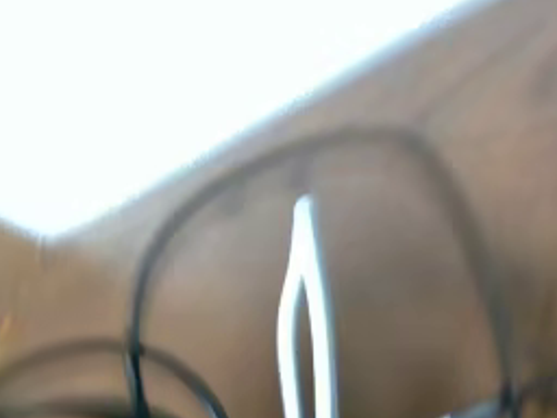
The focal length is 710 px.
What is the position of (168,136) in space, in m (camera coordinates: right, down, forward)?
(-0.104, -0.068, 0.693)

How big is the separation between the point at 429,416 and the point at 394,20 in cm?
28.0

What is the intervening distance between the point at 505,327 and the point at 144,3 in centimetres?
36.9

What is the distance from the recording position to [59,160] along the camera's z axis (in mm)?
797

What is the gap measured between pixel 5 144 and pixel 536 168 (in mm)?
623

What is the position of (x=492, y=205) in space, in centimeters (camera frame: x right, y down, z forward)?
(11.2, -0.1, 36.4)

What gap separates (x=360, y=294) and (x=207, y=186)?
0.29 m

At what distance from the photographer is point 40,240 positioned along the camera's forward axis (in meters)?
1.01

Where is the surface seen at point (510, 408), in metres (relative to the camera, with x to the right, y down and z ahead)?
(0.101, 0.086, 0.295)

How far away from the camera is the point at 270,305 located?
1.587ft

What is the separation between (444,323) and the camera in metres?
0.35

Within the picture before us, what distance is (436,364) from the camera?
0.34 m

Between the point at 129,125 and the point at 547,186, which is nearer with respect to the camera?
the point at 547,186

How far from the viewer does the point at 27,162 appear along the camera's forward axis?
0.82 meters

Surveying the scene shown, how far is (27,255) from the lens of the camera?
1.00 m

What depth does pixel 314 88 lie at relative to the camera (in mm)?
574

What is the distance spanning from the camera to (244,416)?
0.45 m

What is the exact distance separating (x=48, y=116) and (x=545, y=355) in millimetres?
568

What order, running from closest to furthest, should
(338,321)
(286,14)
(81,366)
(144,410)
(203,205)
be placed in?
(338,321) → (286,14) → (144,410) → (203,205) → (81,366)

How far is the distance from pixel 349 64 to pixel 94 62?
229 mm

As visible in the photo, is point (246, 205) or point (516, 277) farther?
point (246, 205)

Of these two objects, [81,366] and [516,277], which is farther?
[81,366]

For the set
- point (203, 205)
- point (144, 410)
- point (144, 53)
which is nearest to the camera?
point (144, 410)
